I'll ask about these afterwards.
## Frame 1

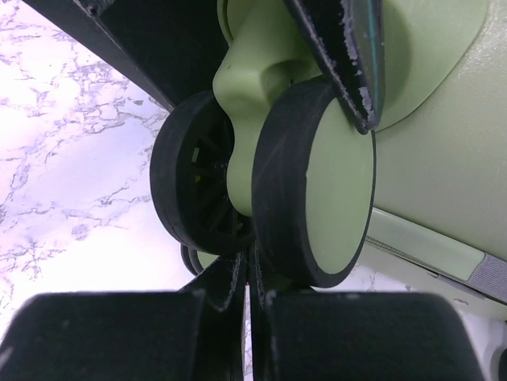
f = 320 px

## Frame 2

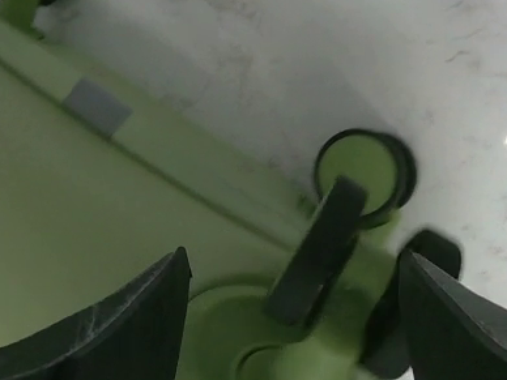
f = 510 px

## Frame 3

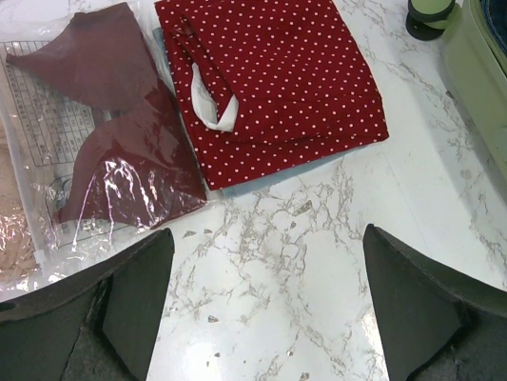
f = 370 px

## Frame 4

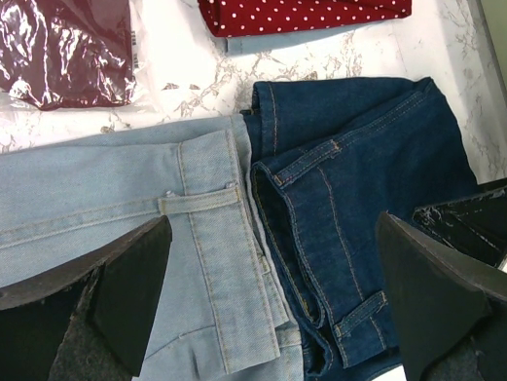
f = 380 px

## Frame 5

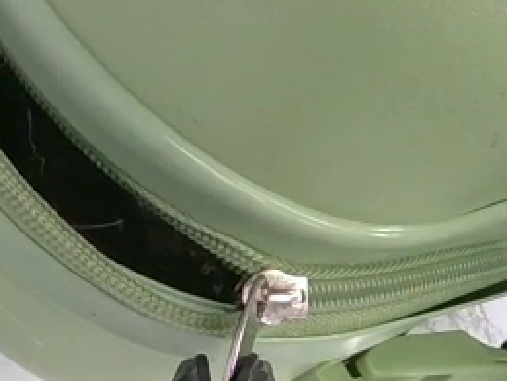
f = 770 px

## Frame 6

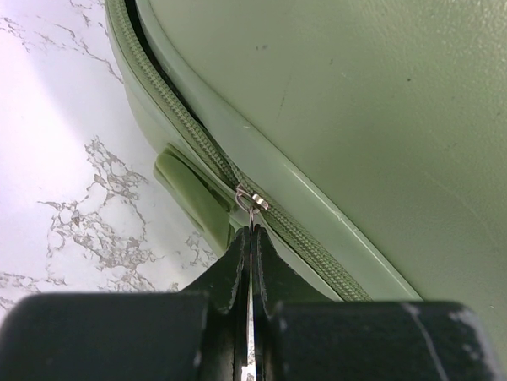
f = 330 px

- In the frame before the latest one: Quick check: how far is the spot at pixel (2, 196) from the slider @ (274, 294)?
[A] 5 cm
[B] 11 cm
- A
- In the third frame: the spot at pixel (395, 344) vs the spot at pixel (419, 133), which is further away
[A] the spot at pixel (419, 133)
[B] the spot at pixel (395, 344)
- A
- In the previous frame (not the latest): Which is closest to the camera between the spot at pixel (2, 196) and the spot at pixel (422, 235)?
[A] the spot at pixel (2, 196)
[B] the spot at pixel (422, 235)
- A
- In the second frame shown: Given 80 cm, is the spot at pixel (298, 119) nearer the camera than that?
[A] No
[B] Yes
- B
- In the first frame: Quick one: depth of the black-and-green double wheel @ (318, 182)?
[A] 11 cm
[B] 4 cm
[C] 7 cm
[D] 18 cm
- C
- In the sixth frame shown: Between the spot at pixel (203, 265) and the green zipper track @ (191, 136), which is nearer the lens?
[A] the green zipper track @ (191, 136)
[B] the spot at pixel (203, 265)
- A
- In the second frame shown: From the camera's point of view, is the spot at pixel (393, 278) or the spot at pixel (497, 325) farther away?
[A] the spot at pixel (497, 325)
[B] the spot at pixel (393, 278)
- B
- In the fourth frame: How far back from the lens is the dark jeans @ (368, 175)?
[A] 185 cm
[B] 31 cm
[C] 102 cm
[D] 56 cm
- B
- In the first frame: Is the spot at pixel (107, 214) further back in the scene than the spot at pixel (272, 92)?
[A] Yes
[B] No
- A
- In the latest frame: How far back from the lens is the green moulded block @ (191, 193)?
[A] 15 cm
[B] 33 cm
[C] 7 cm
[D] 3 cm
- A
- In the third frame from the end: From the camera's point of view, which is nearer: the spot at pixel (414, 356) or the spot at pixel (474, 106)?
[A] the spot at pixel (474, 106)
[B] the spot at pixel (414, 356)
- B
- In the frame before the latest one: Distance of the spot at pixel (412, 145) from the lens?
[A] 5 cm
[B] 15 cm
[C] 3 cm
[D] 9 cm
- B
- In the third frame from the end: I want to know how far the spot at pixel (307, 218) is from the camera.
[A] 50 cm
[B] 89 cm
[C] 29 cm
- C
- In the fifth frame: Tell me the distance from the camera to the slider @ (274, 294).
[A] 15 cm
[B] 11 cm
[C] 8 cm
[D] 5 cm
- A
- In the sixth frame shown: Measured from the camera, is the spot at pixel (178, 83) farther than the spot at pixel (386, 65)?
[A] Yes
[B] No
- A
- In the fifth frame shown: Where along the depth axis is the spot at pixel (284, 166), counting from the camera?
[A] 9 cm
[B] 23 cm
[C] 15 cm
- C
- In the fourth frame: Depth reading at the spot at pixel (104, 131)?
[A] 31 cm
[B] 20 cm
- A
